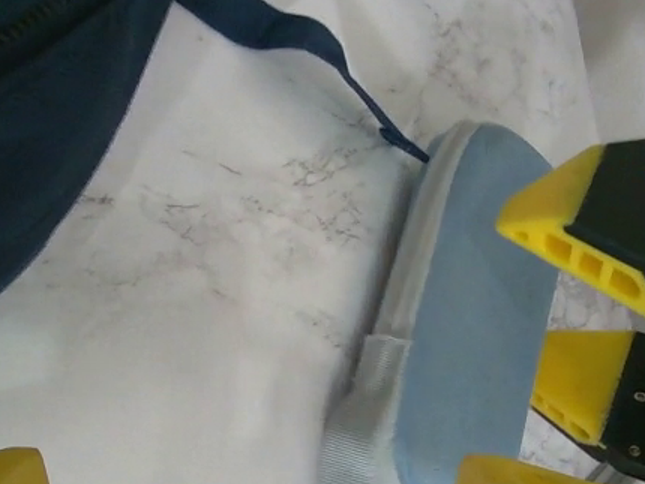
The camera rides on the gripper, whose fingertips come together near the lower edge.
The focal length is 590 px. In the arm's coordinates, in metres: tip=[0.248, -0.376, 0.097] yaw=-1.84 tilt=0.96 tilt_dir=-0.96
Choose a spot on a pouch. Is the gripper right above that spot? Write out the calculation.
Pouch: pixel (474, 331)
Going straight down, the gripper lands at: (43, 447)
Error right in the image ≈ 0.162 m
Error up in the image ≈ 0.042 m
Image right, in the arm's axes = (cos(yaw), sin(yaw)) = (cos(-1.84), sin(-1.84)) = (-0.266, -0.964)
Image up, in the arm's axes = (-sin(yaw), cos(yaw)) = (0.964, -0.266)
Move = error right × image right + error up × image up = 0.162 × (-0.266, -0.964) + 0.042 × (0.964, -0.266) = (-0.003, -0.167) m
New position = tip + move = (0.248, -0.376) + (-0.003, -0.167) = (0.245, -0.543) m
Distance to move = √((-0.003)² + (-0.167)²) = 0.167 m
Lined up (within 0.02 m)? 0.167 ≥ 0.02, so no
